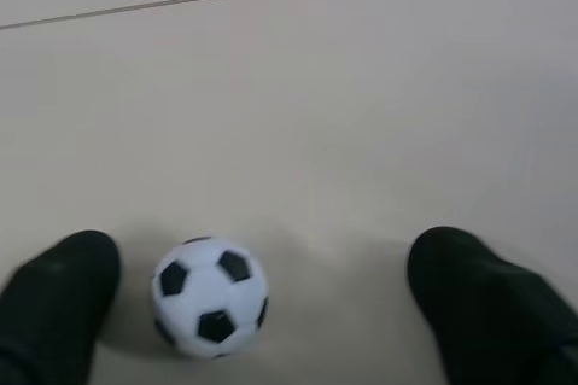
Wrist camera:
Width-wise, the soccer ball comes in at 20 mm.
